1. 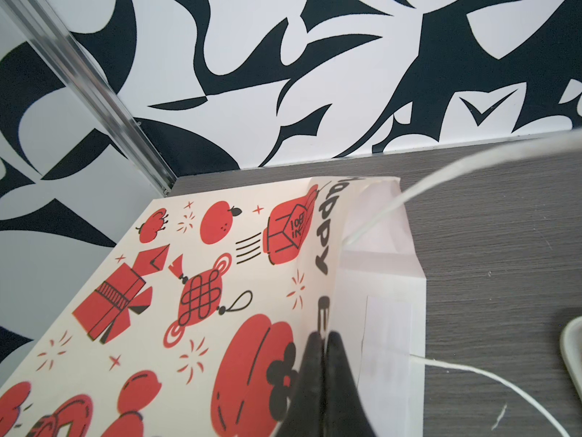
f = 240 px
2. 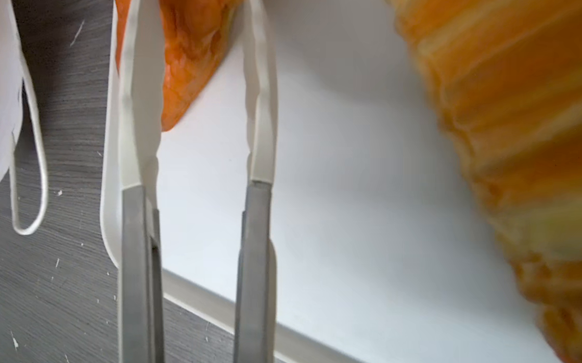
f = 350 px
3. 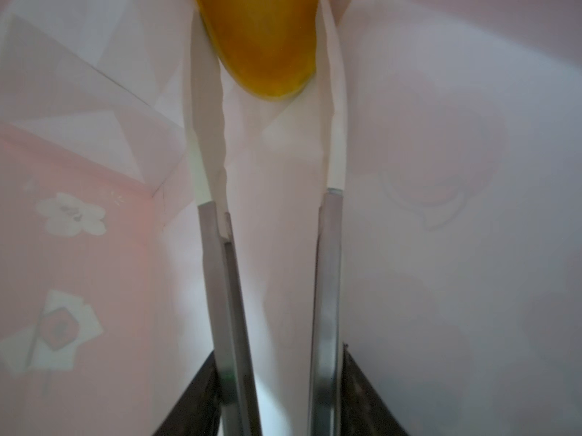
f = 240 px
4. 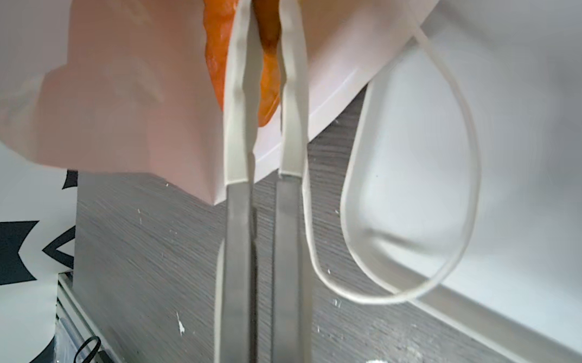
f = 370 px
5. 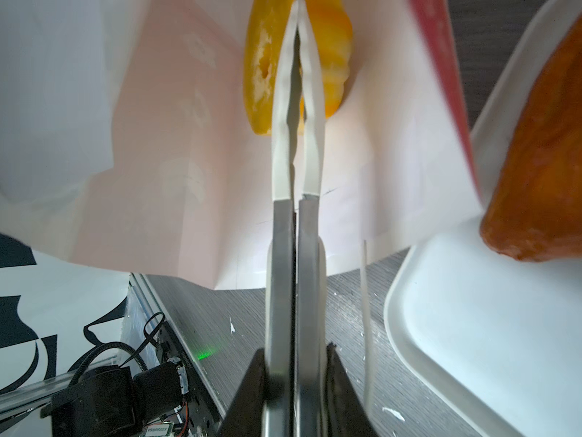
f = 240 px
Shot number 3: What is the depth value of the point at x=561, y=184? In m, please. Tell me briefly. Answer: It's about 0.115m away.
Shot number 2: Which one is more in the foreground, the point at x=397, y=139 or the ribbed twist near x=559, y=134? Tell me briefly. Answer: The ribbed twist near x=559, y=134 sits closer.
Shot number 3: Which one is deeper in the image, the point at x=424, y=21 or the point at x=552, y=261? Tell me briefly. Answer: I'd go with the point at x=424, y=21.
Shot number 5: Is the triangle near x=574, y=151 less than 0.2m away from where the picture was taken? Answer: yes
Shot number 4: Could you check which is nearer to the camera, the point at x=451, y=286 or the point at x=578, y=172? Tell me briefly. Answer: Looks like the point at x=578, y=172.
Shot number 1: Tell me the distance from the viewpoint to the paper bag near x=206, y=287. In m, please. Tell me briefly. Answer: The camera is 0.187m from the paper bag near x=206, y=287.
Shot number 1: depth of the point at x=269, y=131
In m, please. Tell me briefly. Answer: It's 0.440m away.
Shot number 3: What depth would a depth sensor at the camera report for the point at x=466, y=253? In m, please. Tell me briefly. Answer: Around 0.124m.
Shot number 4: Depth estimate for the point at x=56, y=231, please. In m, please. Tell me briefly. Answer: Around 0.583m.
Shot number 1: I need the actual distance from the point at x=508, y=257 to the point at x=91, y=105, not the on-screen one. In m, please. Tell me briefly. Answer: 0.609m
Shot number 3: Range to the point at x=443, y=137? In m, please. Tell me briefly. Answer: It's 0.136m away.
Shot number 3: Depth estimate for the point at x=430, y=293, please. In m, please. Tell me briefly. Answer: About 0.127m from the camera.
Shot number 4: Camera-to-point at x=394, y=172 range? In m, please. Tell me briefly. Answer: Depth: 0.188m.
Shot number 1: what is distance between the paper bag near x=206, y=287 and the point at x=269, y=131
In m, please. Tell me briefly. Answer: About 0.318m, straight-line.
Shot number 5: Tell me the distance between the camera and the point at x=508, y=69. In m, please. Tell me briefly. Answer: 0.130m from the camera.
